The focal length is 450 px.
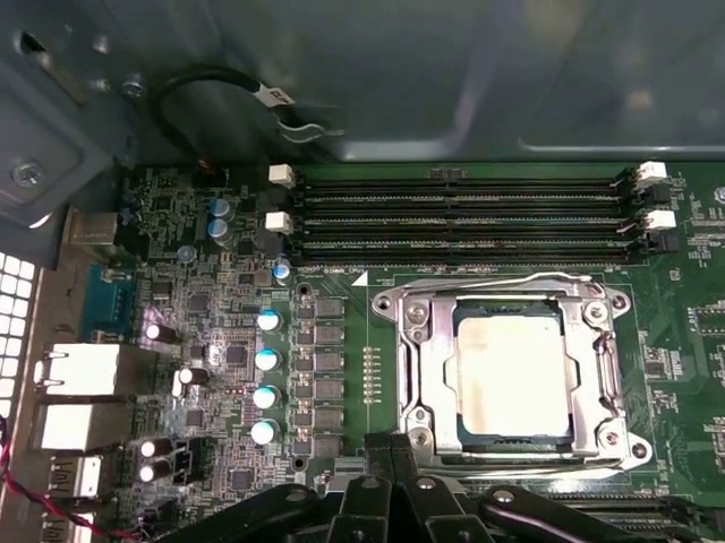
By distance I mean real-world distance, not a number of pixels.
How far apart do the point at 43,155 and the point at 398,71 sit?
10.8 cm

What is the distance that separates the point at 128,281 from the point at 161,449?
69 millimetres

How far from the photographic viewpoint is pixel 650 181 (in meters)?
0.176

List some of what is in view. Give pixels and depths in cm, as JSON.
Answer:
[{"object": "cpu", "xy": [513, 376], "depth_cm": 16.5}, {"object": "motherboard", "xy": [204, 338], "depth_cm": 17.8}, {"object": "metal-framed socket", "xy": [414, 373], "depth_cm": 16.9}]

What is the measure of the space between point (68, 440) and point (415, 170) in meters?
0.162

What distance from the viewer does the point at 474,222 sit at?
7.35 inches

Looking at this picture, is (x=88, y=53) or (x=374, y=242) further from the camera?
(x=374, y=242)

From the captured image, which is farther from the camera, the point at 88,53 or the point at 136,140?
the point at 136,140

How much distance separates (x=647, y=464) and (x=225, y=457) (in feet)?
0.513

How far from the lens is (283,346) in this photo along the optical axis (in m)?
0.177

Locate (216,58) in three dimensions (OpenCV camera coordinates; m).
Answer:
(-0.045, -0.068, 0.140)

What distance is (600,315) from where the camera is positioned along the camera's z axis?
0.173 meters

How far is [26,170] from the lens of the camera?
0.121 metres

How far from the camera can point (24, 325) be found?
142mm

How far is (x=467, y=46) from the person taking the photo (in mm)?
135

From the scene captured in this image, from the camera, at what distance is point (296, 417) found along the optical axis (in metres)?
0.169

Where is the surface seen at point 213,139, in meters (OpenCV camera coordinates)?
(-0.058, -0.054, 0.178)

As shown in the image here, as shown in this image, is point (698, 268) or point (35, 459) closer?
point (35, 459)
